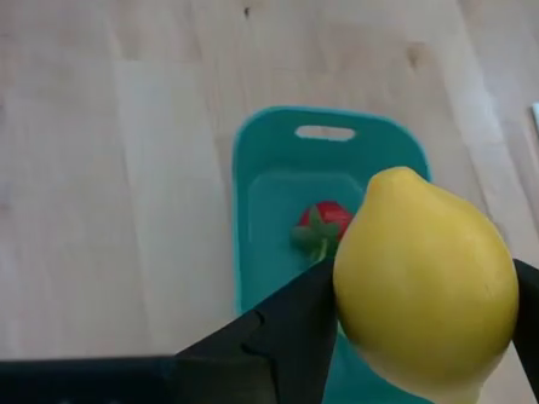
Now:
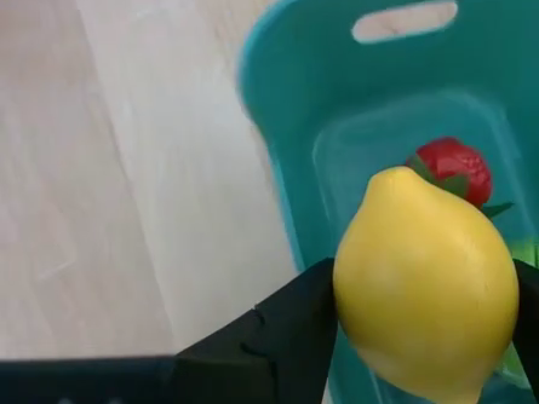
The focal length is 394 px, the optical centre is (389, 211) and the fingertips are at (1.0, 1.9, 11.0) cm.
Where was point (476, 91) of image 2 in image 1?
[353, 174]
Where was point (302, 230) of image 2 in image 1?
[240, 237]
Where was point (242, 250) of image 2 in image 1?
[196, 249]
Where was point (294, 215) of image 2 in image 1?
[239, 225]
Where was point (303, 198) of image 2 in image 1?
[241, 218]
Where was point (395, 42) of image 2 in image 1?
[316, 141]
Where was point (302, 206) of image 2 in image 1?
[241, 219]
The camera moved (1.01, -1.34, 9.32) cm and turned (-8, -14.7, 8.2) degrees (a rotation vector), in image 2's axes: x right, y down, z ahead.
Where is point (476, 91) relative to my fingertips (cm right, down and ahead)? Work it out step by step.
Same point in image 1: (353, 174)
Lens distortion: too large to triangulate
Depth ~ 16.0 cm
Right of the camera = (x - centre x) * depth / focal length = (476 - 389) * 16.0 / 394 = 3.5 cm
Down from the camera = (y - centre y) * depth / focal length = (91 - 211) * 16.0 / 394 = -4.9 cm
Offset = (right, down, depth) - fingertips = (3.5, -4.9, 16.0) - (1.0, 1.9, 11.0) = (2.5, -6.8, 5.0) cm
Between the fingers? no
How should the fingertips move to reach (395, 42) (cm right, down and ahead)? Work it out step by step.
Same point in image 1: (316, 141)
Lens distortion: small
Corrected for the turn = (316, 141) rotated by (8, 14.7, -8.2) degrees = (404, 88)
Shift in y = 88 - 42 = 46 px
Pixels from centre = 88 - 211 = -123 px
Depth = (focal length * move down - pixels from centre * move ahead) / shift = (394 * (-1.34) - (-123) * 9.32) / 46 = (-527.96 - (-1146.36)) / 46 = 618.4 / 46 = 13.4 cm
Right of the camera = (x - centre x) * depth / focal length = (395 - 389) * 13.4 / 394 = 0.2 cm
Down from the camera = (y - centre y) * depth / focal length = (42 - 211) * 13.4 / 394 = -5.7 cm
Offset = (right, down, depth) - fingertips = (0.2, -5.7, 13.4) - (1.0, 1.9, 11.0) = (-0.8, -7.6, 2.4) cm
Between the fingers? no
